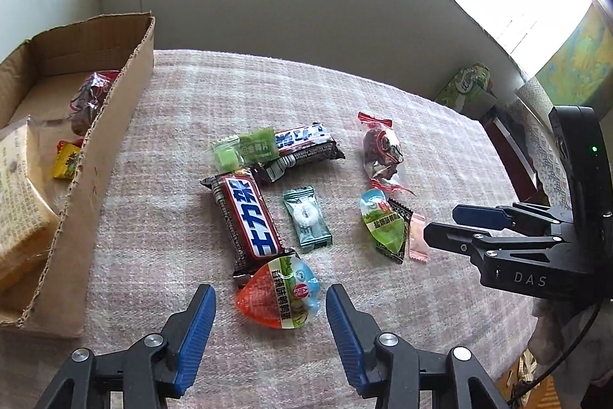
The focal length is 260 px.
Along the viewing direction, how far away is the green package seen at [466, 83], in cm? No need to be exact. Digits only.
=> 62
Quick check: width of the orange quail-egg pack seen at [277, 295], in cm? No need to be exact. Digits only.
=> 4
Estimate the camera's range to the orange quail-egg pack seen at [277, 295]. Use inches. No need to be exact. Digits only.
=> 6
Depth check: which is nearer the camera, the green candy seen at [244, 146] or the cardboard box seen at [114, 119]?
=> cardboard box
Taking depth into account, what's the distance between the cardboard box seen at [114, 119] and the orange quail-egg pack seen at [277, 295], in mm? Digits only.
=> 149
